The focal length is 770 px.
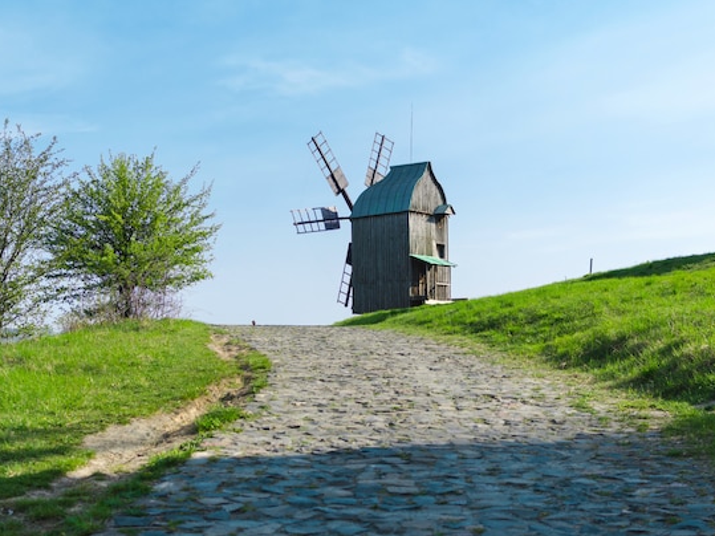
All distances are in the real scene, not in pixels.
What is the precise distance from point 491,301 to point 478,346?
8187 mm

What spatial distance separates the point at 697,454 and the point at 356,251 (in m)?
34.0

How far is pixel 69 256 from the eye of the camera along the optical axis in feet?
123

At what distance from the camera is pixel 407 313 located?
32353mm

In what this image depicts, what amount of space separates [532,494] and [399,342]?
14.0m

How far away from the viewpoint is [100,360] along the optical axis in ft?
52.4

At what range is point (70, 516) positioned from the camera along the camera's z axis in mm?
6563

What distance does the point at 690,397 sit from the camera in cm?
1226

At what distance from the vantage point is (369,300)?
136 ft

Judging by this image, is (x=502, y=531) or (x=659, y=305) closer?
(x=502, y=531)

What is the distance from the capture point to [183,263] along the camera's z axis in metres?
38.5

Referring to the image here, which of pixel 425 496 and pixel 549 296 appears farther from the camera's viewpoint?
pixel 549 296

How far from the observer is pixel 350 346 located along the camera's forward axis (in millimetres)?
19921

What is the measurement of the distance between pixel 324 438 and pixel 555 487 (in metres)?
3.19

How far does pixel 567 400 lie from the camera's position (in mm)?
12846

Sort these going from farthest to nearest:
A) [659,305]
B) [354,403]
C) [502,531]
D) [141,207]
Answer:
[141,207], [659,305], [354,403], [502,531]

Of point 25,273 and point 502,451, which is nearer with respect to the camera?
point 502,451

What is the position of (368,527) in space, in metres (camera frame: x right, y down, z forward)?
(0.08, 2.05, 6.07)

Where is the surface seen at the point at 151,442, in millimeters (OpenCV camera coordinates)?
(-2787, 2366, 10414)

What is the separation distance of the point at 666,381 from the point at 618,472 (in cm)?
583

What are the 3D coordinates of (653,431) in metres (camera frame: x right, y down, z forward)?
(4.00, 2.21, 10.31)

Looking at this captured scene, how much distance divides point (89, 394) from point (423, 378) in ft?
19.9

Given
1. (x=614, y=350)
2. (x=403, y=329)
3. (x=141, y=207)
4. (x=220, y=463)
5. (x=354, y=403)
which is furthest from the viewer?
(x=141, y=207)
